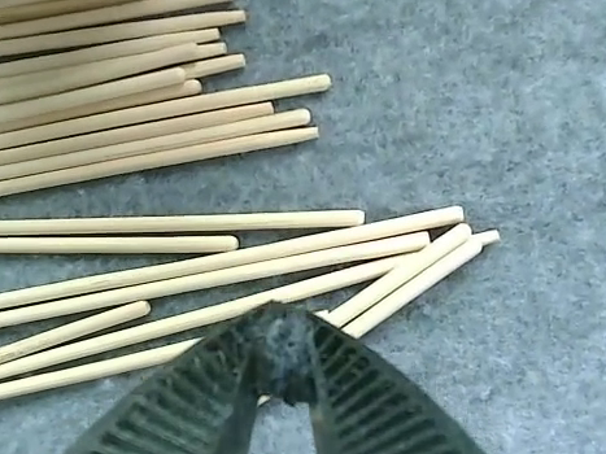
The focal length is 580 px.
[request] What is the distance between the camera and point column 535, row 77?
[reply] 7.5 in.
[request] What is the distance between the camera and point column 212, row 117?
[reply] 8.2 in.
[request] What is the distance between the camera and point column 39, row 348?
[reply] 8.6 in.
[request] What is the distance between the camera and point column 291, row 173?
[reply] 8.1 in.
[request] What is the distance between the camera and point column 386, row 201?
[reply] 7.8 in.
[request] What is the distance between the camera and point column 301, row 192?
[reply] 8.1 in.
